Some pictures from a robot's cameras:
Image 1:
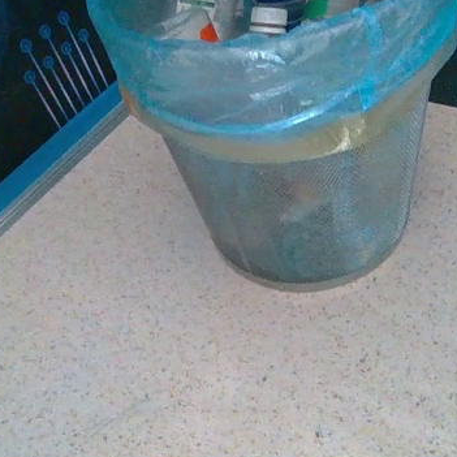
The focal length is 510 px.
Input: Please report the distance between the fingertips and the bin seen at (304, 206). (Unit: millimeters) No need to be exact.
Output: 311
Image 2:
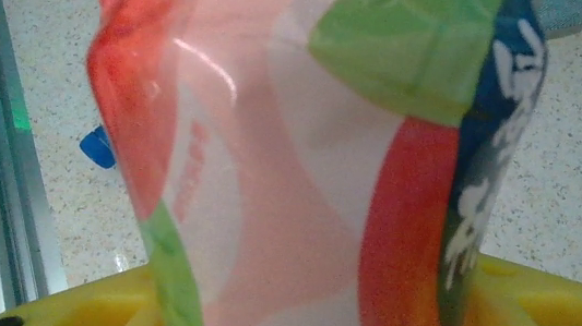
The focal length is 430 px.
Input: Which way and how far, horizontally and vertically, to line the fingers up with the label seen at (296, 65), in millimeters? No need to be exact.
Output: left by 4, up by 55
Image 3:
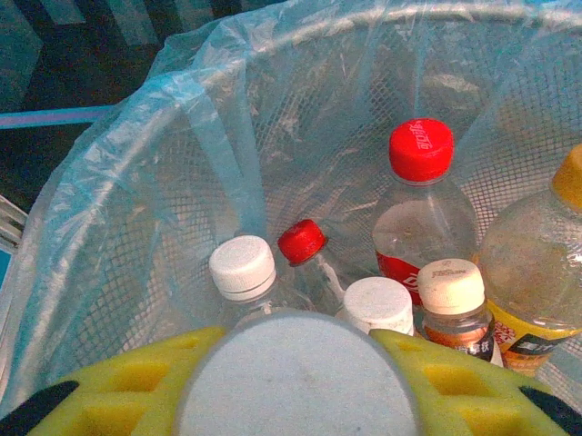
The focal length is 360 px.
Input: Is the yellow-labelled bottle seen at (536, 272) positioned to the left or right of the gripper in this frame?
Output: right
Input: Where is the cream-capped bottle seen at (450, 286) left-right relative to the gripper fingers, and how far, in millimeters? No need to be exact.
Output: right by 76
